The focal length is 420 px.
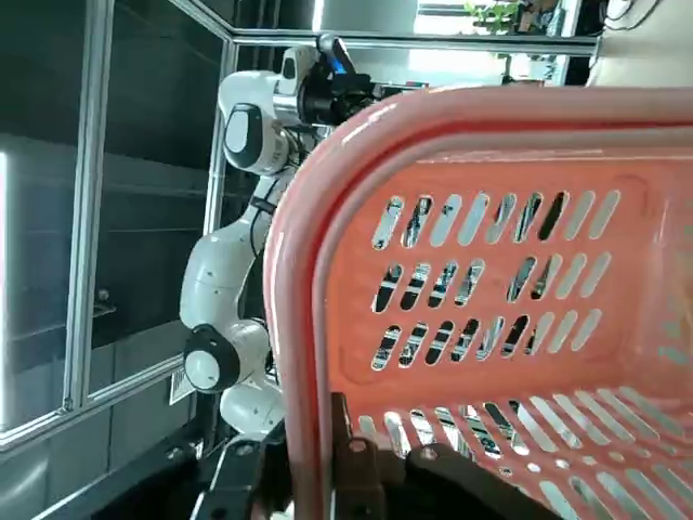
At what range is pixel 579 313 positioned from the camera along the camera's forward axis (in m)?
0.275

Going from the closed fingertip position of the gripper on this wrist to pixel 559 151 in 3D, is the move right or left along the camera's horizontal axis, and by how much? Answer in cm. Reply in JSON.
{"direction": "right", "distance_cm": 5.8}

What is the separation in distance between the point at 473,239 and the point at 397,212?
50 mm

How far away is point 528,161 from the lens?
23.1cm

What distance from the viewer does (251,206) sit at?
2.754ft

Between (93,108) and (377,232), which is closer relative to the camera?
(377,232)

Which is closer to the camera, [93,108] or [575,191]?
[575,191]

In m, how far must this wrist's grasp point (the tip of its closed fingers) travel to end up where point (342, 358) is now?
0.106

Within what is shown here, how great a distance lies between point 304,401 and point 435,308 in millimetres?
172

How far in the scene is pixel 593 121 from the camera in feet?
0.299

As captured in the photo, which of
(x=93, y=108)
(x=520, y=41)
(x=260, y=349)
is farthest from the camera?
(x=520, y=41)

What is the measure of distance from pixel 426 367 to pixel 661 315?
0.159 m

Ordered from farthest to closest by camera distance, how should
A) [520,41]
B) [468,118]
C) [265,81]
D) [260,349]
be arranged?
[520,41]
[260,349]
[265,81]
[468,118]

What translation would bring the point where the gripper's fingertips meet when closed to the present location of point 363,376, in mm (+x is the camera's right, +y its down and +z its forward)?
(18, 18, 110)

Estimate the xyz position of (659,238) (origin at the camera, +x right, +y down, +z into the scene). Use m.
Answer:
(0.198, -0.015, 0.264)

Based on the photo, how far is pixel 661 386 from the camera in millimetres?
271

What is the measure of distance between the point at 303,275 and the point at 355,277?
6.03 inches

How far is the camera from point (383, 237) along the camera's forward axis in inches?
9.75

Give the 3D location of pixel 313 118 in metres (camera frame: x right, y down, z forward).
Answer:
(-0.057, -0.237, 0.691)

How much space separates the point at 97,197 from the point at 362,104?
736 mm

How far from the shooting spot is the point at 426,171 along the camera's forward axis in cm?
23.0

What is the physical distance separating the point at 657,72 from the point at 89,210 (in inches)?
46.34

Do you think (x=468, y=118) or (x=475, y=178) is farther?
(x=475, y=178)

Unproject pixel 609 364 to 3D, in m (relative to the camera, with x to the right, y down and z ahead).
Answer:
(0.178, 0.070, 0.284)

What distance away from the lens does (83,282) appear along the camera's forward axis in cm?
102.4

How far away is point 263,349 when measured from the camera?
820mm

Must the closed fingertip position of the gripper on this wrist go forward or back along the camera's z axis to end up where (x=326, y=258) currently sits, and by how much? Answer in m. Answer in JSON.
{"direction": "back", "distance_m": 0.057}
